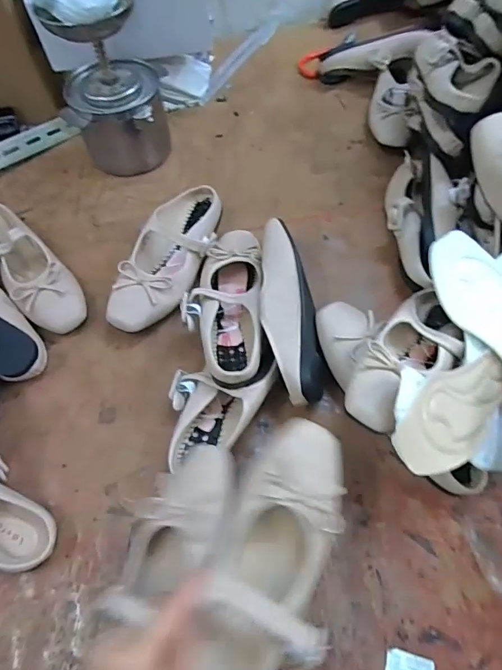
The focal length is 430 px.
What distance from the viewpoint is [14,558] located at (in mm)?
420

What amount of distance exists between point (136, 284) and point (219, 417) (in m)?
0.20

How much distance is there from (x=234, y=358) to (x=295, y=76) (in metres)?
0.64

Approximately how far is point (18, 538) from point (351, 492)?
335 mm

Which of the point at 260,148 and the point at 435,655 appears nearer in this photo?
the point at 435,655

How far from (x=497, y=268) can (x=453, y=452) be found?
0.666 feet

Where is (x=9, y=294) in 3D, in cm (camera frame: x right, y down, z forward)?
(-31.1, -5.2, 55.4)

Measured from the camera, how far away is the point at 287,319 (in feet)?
1.57

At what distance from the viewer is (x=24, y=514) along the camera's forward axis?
43.3 centimetres

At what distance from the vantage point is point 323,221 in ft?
2.07

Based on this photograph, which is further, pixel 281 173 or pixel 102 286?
pixel 281 173

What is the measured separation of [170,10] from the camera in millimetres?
712

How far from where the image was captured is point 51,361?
53.0 centimetres

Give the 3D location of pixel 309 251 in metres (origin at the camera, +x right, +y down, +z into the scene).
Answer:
(0.081, -0.116, 0.598)

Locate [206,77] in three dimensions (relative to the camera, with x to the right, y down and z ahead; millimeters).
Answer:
(-81, -466, 782)

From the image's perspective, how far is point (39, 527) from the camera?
42.6cm

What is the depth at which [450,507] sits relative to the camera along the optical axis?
43.9 centimetres

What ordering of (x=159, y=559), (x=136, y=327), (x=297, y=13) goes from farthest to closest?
(x=297, y=13) > (x=136, y=327) > (x=159, y=559)

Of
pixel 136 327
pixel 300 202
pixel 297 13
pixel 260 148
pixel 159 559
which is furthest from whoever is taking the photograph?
pixel 297 13

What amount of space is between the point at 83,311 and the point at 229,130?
423mm

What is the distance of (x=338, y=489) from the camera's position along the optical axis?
1.203ft

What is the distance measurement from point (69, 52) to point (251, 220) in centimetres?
39.8
